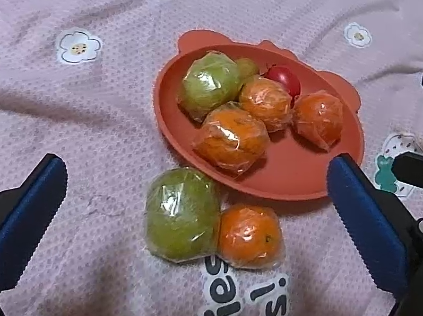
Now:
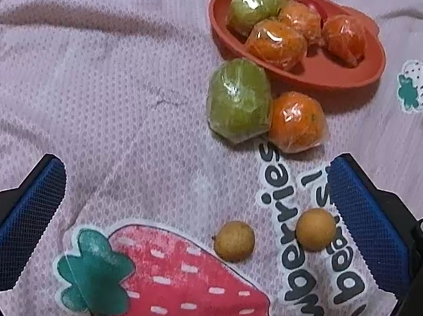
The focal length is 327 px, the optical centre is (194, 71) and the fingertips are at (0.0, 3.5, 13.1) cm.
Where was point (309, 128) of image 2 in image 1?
[261, 252]
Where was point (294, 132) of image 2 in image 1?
[243, 256]
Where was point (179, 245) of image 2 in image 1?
out of view
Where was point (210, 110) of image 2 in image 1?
[147, 232]
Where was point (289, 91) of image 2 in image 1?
[241, 207]
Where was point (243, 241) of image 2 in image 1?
out of view
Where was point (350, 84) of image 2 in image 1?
[314, 195]
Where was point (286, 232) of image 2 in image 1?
out of view
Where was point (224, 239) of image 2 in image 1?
out of view
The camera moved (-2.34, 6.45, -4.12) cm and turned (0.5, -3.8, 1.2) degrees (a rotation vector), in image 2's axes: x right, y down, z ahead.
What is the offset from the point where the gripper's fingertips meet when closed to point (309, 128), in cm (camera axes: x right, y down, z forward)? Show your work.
In image 1: (261, 252)
Lens distortion: too large to triangulate
Estimated depth ≈ 19.7 cm
Right of the camera ≈ 7.3 cm
Down from the camera ≈ 3.7 cm
Offset = (right, down, depth) - fingertips = (7.3, 3.7, 19.7) - (0.0, 3.5, 13.1) = (7.3, 0.2, 6.6) cm
Between the fingers? no
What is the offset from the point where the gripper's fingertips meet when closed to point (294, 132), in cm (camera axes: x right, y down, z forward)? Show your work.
In image 1: (243, 256)
Lens distortion: too large to triangulate
Estimated depth ≈ 19.7 cm
Right of the camera ≈ 6.3 cm
Down from the camera ≈ 3.9 cm
Offset = (right, down, depth) - fingertips = (6.3, 3.9, 19.7) - (0.0, 3.5, 13.1) = (6.3, 0.4, 6.6) cm
Between the fingers? no
